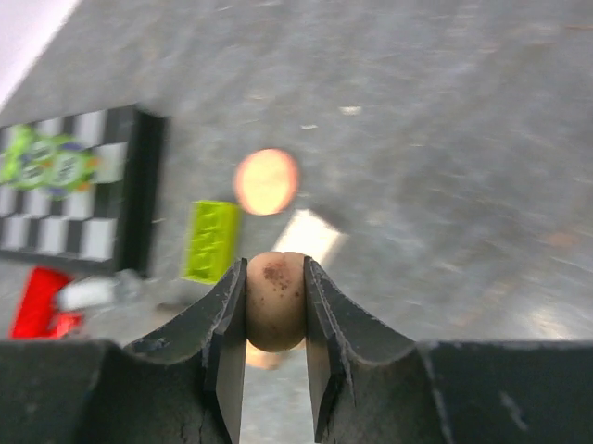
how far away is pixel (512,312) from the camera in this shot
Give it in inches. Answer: 9.1 in
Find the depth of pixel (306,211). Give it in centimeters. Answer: 28.2 cm
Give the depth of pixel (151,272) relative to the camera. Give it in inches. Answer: 14.5 in
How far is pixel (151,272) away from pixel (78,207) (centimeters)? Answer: 9.5 cm
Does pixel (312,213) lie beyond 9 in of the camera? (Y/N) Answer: Y
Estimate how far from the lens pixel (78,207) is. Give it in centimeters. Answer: 37.3 cm
